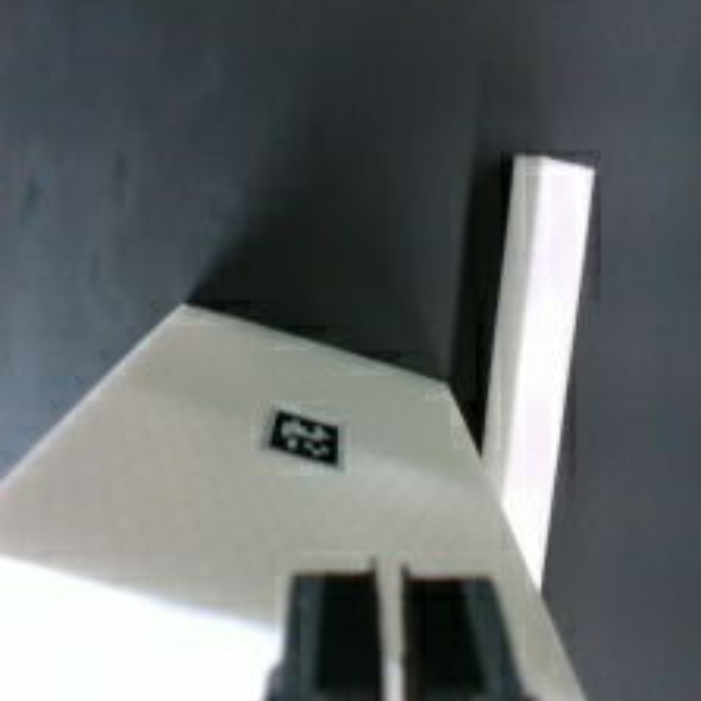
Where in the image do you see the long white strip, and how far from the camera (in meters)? (542, 348), 0.193 m
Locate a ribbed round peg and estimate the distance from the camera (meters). Ribbed round peg not found
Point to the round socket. Not visible
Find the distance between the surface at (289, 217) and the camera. ~0.215 m
